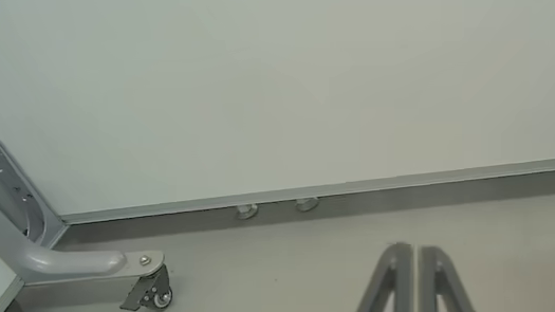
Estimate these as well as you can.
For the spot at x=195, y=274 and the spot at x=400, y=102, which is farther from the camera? The spot at x=195, y=274.
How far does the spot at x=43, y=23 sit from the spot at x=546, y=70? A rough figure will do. Approx. 24 inches.
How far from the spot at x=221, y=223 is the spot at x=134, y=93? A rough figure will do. Approx. 10 inches.
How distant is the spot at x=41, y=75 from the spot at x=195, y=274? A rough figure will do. Approx. 13 inches.
